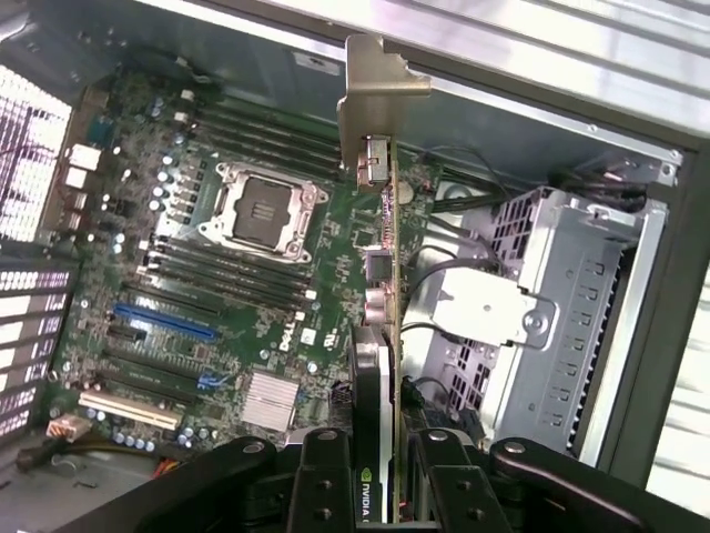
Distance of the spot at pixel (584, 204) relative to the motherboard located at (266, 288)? 25.5 cm
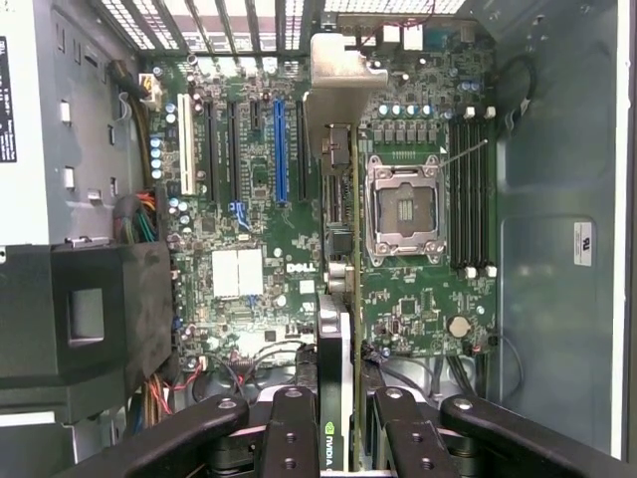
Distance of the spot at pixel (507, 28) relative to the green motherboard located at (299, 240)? 24.1 cm
